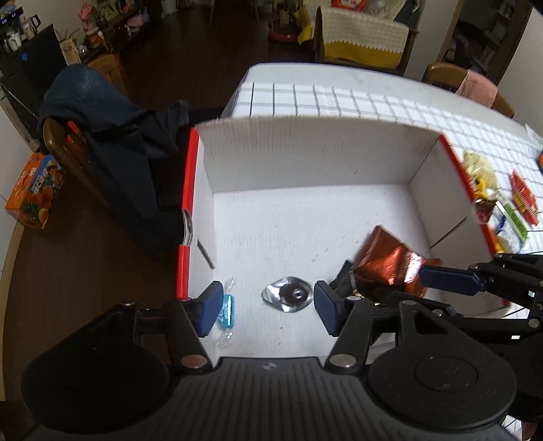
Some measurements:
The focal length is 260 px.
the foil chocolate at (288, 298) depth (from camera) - 9.7 inches
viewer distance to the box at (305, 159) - 10.8 inches
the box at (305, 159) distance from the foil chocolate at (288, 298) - 5.9 inches
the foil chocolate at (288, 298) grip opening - 1.8 inches
